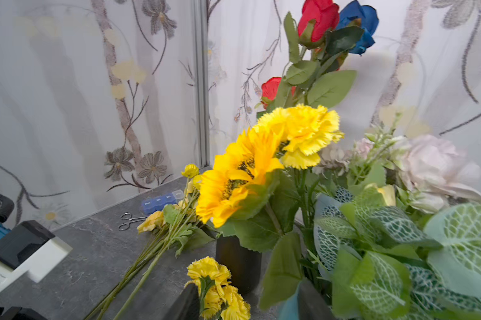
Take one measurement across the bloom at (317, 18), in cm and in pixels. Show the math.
Real size ~ 4.9 cm
Endpoints: (302, 14), (337, 23)
Apparent size = sqrt((337 - 302)**2 + (23 - 14)**2) = 36 px
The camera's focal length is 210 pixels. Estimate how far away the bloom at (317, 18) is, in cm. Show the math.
Distance = focal length * real size / apparent size = 210 * 4.9 / 36 = 28.6 cm
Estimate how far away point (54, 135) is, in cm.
50.6
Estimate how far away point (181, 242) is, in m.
0.494
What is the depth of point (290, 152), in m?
0.157
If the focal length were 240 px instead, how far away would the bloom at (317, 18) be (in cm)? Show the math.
Distance = focal length * real size / apparent size = 240 * 4.9 / 36 = 32.7 cm
